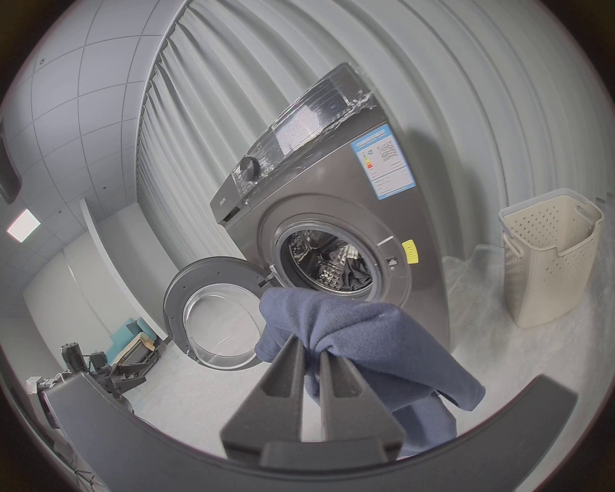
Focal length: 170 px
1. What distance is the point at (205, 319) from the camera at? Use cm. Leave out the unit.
47.8
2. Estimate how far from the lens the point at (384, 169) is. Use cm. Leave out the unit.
24.3
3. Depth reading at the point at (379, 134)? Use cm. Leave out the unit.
21.7
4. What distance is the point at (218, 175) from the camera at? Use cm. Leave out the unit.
112.0
